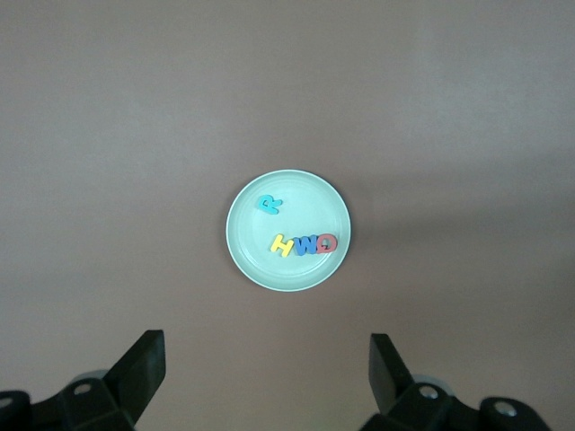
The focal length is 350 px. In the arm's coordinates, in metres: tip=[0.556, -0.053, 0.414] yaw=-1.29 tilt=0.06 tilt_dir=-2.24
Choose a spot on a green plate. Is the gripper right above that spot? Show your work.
Green plate: pixel (312, 208)
Where the gripper would land: (275, 222)
Gap right in the picture ≈ 0.061 m
Gap up in the picture ≈ 0.022 m
Picture right, in the arm's axes = (cos(yaw), sin(yaw)) = (cos(-1.29), sin(-1.29)) = (0.277, -0.961)
Picture up, in the arm's axes = (-sin(yaw), cos(yaw)) = (0.961, 0.277)
Move = gap right · picture right + gap up · picture up = 0.061 · (0.277, -0.961) + 0.022 · (0.961, 0.277) = (0.038, -0.053) m
Goal = tip + move = (0.556, -0.053) + (0.038, -0.053) = (0.594, -0.106) m
Distance to move = √(0.038² + (-0.053)²) = 0.065 m
Lined up (within 0.02 m)? 0.065 ≥ 0.02, so no
